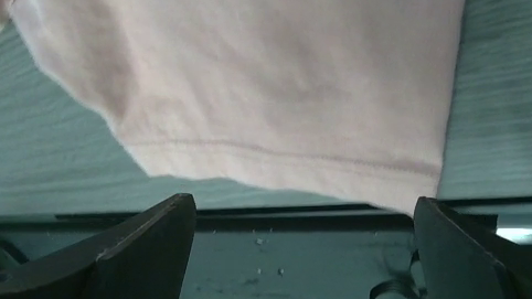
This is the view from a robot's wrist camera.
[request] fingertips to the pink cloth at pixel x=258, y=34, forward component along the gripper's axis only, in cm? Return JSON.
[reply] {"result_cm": 6.2}
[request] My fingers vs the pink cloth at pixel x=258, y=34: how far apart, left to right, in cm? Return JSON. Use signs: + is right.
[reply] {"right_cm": -1.8}
